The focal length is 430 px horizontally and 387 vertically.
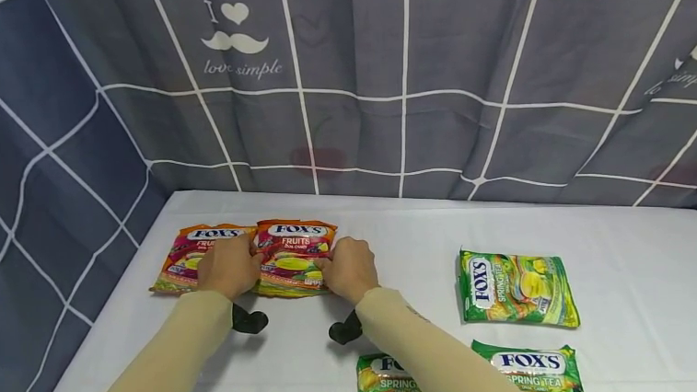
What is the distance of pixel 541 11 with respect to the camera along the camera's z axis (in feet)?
1.687

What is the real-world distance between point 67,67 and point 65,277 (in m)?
0.307

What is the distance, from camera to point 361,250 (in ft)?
1.985

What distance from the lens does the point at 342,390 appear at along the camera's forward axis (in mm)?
536

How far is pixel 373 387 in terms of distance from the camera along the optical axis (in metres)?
0.508

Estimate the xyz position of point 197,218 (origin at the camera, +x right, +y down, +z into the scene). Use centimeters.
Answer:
(-26.8, 4.7, 77.8)

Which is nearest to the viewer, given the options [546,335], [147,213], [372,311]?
[372,311]

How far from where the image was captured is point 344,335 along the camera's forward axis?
52.5 centimetres

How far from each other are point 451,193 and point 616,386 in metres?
0.423

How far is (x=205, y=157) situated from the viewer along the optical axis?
0.767m

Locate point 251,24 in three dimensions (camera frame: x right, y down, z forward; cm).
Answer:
(-12.2, -24.1, 57.5)

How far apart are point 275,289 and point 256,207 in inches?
8.52

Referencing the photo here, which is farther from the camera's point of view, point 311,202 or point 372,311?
point 311,202

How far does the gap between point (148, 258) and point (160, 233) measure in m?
0.063

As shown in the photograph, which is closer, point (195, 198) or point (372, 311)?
point (372, 311)

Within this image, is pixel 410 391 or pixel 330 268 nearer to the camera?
pixel 410 391

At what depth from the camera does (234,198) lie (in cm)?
82.3

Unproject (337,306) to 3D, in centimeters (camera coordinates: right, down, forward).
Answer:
(-1.6, 18.5, 63.2)

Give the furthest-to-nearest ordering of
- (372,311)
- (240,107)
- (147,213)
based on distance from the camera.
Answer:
(147,213) → (240,107) → (372,311)

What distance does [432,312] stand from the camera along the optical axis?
0.603 metres

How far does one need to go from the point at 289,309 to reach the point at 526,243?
0.403 m

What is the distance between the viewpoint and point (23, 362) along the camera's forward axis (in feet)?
1.637

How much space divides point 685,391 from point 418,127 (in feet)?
1.786
